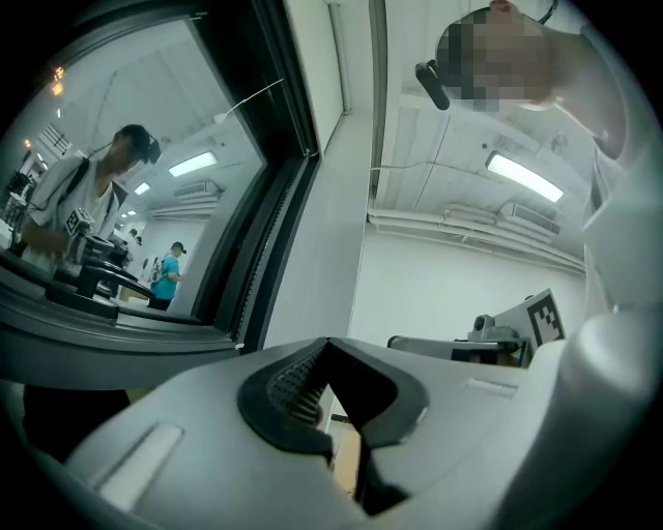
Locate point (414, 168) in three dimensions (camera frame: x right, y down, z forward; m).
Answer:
(1.001, -1.114, 1.537)

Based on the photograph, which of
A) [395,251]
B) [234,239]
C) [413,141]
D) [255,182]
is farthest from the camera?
[395,251]

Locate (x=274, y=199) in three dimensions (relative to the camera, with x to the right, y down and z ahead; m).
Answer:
(-0.189, -0.217, 0.495)

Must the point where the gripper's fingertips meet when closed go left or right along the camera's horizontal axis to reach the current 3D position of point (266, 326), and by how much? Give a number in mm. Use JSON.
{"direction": "left", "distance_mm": 190}

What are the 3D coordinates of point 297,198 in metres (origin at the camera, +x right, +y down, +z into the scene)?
(-0.117, -0.239, 0.547)

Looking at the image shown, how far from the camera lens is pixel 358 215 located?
0.525 meters

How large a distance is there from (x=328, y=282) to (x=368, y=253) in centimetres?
189.3

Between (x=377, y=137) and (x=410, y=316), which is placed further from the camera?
(x=410, y=316)

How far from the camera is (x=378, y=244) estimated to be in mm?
2274

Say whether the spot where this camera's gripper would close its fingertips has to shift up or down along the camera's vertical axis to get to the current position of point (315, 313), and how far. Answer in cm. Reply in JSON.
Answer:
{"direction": "down", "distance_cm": 8.9}

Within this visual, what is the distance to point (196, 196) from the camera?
2.164 metres

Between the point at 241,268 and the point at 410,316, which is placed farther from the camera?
the point at 410,316

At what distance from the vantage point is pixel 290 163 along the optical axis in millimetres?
566

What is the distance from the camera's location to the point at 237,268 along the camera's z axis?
413 mm

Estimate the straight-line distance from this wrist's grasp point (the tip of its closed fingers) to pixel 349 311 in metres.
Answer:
0.317

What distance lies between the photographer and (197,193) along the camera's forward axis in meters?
2.131

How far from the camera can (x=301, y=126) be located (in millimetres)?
480

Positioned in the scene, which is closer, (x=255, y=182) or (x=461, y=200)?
(x=255, y=182)

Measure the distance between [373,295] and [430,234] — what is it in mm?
1272

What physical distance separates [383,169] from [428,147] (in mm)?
550

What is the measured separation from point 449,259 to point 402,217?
1058 mm

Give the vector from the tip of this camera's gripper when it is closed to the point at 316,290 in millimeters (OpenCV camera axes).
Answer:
(-46, 28, 341)

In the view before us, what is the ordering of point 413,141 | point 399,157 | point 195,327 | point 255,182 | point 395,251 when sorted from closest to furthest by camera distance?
1. point 195,327
2. point 255,182
3. point 413,141
4. point 399,157
5. point 395,251

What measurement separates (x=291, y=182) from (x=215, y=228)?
1.241ft

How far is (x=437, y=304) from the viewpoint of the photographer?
1.859 metres

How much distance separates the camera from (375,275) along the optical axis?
2.118m

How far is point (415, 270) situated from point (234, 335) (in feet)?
7.440
